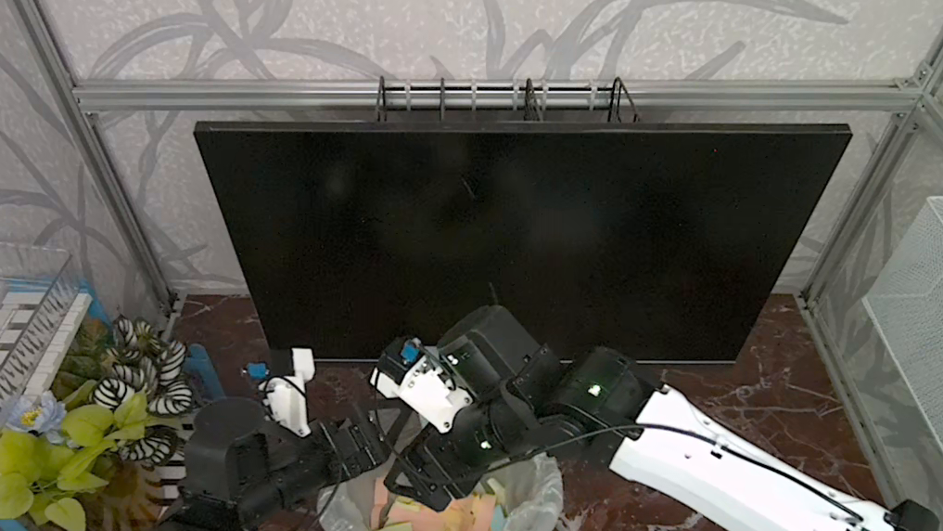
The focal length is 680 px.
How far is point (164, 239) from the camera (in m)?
1.173
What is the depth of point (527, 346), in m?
0.547
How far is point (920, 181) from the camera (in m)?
1.010
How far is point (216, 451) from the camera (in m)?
0.536
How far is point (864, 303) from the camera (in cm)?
93.2
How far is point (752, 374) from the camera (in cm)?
113.5
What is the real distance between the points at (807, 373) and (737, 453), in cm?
76.5
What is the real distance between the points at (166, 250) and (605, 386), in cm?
94.5
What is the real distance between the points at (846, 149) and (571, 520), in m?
0.568
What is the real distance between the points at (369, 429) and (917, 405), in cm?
66.2
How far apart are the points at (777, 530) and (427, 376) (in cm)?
31.1
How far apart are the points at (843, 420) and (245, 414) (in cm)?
93.0
